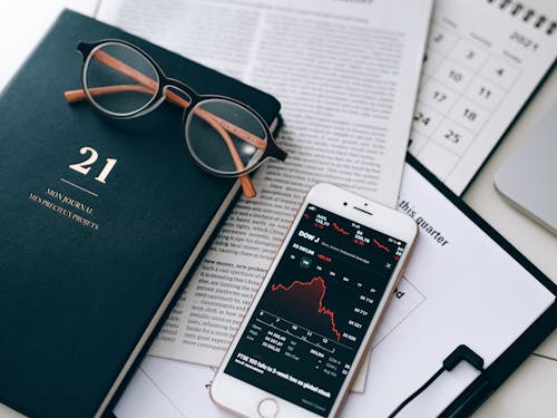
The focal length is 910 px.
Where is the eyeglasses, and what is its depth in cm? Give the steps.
Location: (203, 115)
Edge pixels: (78, 48), (283, 159)
Size in the image = √((283 − 78)² + (159 − 48)²) = 233 px
Actual size ≈ 13.5 cm
Depth = focal length × actual size ÷ size in the image = 910 × 13.5 ÷ 233 = 52.7 cm
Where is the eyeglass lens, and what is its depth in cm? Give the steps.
Location: (225, 137)
Edge pixels: (188, 115), (260, 157)
Size in the image = √((260 − 188)² + (157 − 115)²) = 83 px
Actual size ≈ 4.8 cm
Depth = focal length × actual size ÷ size in the image = 910 × 4.8 ÷ 83 = 52.6 cm
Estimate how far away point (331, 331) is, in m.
0.50
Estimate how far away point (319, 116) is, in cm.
56.2
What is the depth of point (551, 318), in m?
0.51
